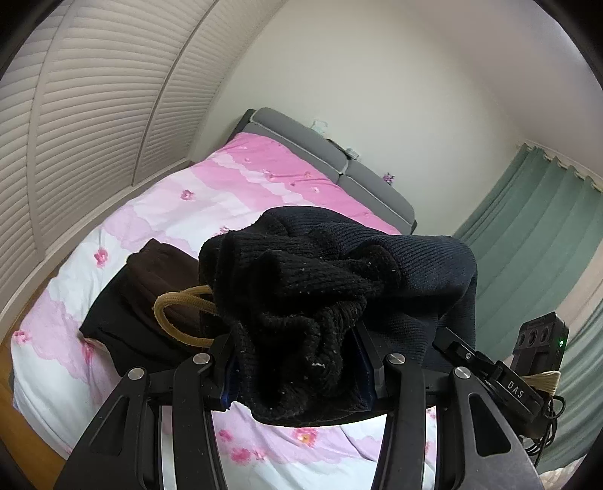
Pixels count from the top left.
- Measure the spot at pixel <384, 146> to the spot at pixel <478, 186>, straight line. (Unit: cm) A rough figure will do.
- 124cm.
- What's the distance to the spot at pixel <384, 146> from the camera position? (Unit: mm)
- 1926mm.
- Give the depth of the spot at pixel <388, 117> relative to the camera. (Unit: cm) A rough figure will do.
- 177cm.
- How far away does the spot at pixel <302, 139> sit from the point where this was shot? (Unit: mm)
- 1745mm.
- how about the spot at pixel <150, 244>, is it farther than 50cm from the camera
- No.
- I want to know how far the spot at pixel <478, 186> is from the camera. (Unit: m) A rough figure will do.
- 1.94m.
